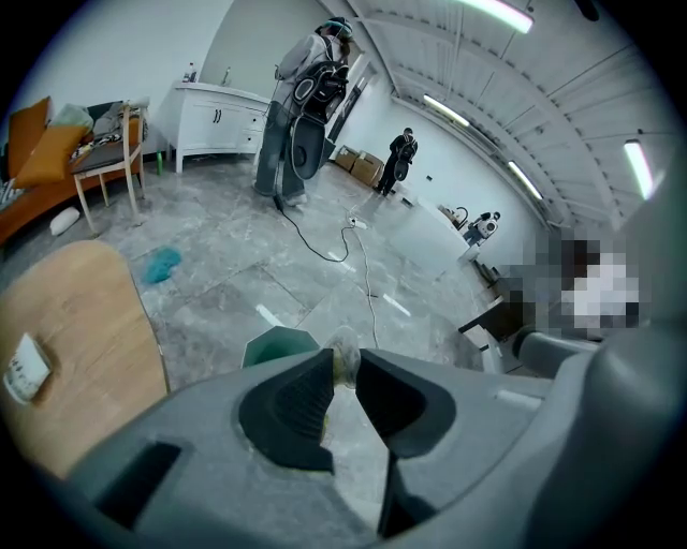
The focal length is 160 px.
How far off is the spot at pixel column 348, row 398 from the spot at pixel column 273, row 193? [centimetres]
Just about 151.6 cm.
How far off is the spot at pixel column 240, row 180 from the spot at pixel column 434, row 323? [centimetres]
Just about 218.5 cm.
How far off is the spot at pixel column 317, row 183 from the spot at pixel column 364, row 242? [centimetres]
Just about 122.0 cm.
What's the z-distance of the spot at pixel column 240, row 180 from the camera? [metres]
1.298 m from the camera.
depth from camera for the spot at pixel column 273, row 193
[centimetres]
That's 126.6 cm.
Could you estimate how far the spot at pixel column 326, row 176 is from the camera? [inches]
Around 101.9 in.
